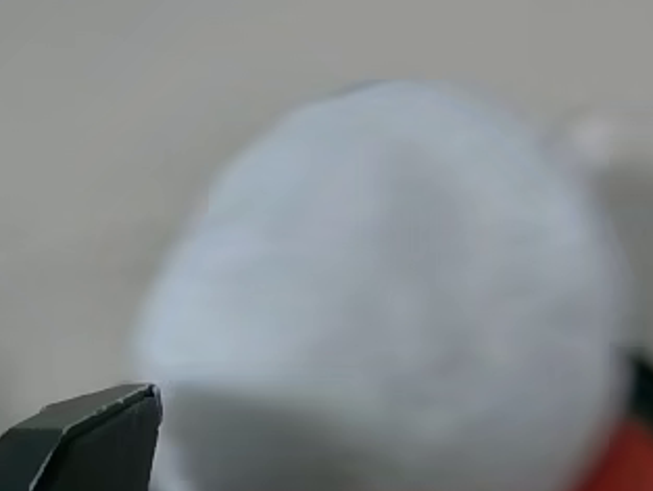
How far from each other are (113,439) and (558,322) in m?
0.058

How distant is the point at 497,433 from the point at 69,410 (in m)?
0.053

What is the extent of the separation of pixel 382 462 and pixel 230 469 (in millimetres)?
20

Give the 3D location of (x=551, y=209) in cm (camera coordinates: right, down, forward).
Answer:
(3.0, -0.5, 11.1)

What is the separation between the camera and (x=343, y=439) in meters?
0.102

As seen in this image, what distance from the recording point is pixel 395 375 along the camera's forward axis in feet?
0.337

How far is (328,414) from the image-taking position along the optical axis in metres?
0.102

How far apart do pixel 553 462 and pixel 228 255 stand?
0.054m

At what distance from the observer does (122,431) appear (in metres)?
0.086

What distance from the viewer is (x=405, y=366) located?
0.103 metres

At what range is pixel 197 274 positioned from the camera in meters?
0.115

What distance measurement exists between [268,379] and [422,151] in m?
0.038

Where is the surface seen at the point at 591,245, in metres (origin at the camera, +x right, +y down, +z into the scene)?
(0.036, 0.000, 0.111)

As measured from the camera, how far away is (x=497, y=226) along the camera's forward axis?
0.361ft

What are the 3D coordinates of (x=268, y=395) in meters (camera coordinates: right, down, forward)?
(-0.007, 0.019, 0.104)

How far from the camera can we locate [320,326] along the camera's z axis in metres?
0.105

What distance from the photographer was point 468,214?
0.363 feet
